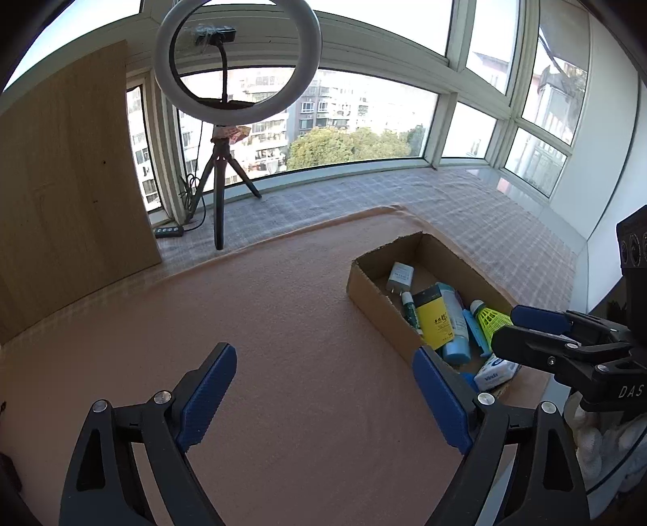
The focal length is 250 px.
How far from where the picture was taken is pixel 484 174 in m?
0.993

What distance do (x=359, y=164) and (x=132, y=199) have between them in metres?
0.628

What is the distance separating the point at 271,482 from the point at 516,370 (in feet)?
1.014

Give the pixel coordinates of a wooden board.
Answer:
(69, 194)

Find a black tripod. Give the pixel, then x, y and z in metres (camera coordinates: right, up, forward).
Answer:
(220, 170), at (-0.183, 0.185, 0.382)

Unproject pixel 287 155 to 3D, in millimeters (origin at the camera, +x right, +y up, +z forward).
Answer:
(-97, 313, 588)

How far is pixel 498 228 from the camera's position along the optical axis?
1.964 feet

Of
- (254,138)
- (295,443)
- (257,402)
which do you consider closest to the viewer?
(295,443)

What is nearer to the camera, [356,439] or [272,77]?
[356,439]

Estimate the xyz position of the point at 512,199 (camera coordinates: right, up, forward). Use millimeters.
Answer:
(816, 334, 824)

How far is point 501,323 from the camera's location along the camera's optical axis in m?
0.277

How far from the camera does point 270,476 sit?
19.0cm

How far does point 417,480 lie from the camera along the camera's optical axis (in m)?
0.192

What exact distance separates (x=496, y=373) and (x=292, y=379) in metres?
0.247

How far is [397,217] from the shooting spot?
54.1 cm

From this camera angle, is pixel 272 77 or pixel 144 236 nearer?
pixel 144 236

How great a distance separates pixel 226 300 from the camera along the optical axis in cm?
34.1

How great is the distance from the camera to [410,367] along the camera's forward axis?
29.4cm

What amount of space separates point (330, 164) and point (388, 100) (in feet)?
0.954
